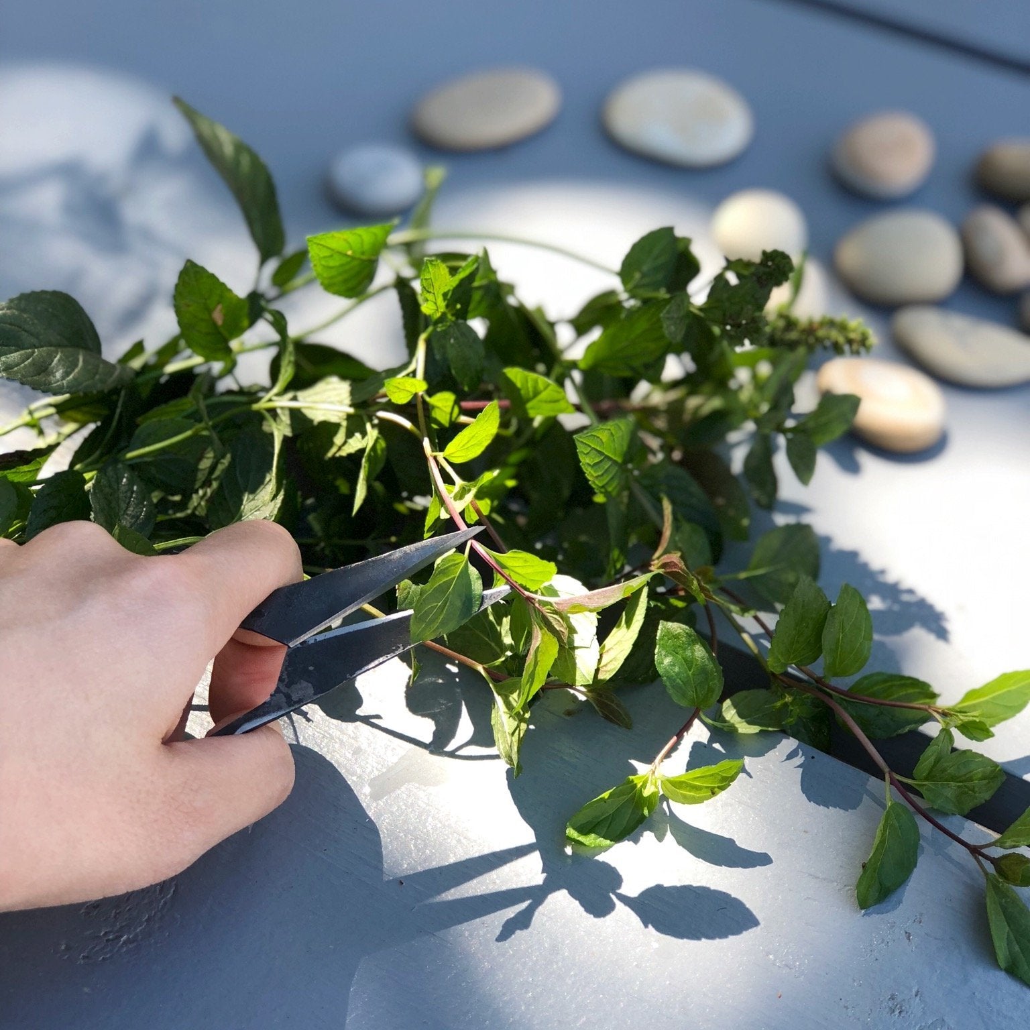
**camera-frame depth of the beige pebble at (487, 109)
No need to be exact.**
The beige pebble at (487, 109) is at a depth of 26 in.

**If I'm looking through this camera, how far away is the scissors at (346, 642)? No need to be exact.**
The scissors at (346, 642) sit 16 in from the camera.

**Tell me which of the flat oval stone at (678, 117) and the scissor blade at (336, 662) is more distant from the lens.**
Of the flat oval stone at (678, 117) and the scissor blade at (336, 662), the one with the larger depth is the flat oval stone.

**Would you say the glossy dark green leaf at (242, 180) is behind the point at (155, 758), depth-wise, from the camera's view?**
yes

